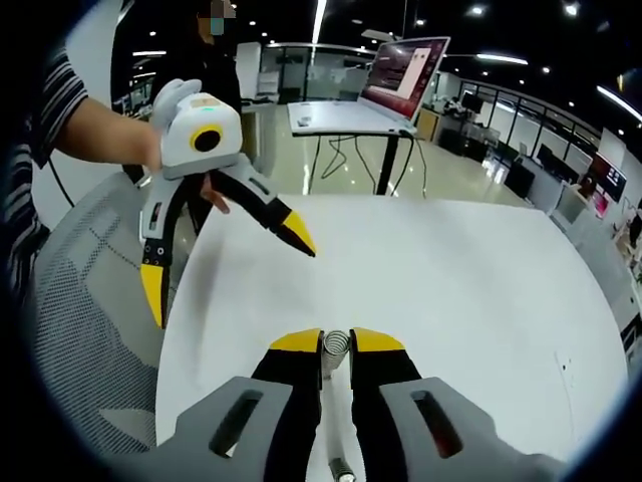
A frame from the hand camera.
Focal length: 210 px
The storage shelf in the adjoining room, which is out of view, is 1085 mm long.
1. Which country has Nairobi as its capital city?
Kenya
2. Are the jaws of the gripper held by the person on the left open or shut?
The jaws of that gripper are open.
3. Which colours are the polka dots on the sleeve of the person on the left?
The sleeve is striped, not polka-dotted.
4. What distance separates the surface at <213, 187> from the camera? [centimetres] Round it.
~20 cm
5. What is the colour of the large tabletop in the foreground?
The large tabletop is white.
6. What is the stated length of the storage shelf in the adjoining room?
1085 mm
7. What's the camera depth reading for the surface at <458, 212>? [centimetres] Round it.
~45 cm
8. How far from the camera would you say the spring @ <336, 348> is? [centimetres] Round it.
~11 cm
